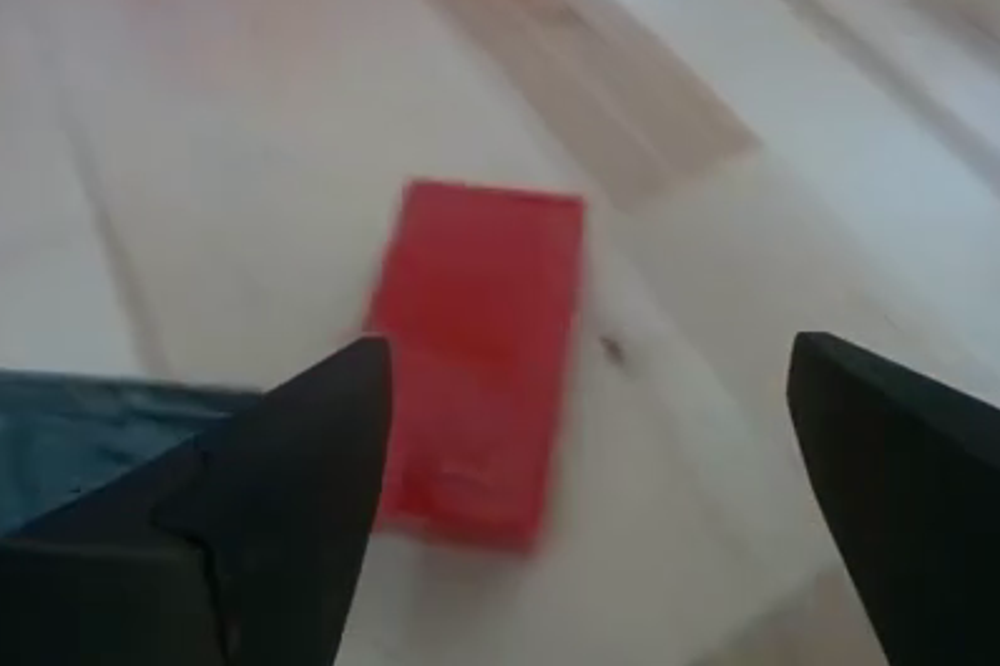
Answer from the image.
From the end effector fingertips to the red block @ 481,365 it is 0.03 m.
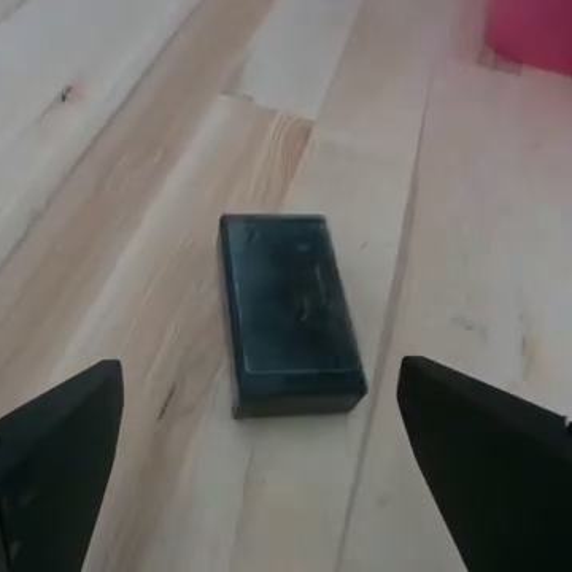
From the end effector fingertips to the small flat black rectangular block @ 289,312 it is 0.04 m.
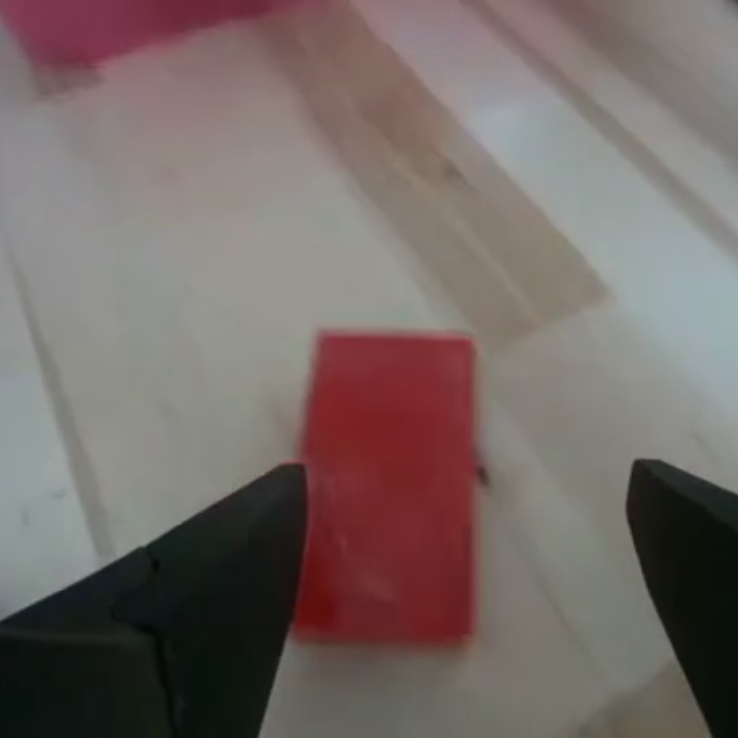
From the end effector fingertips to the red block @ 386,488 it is 0.02 m.
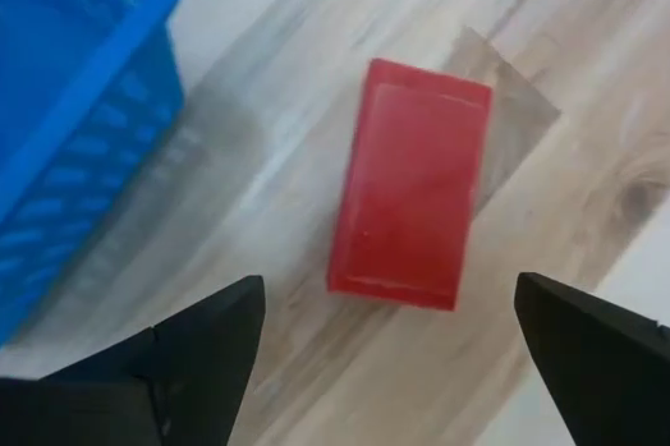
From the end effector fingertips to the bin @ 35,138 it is 0.08 m.
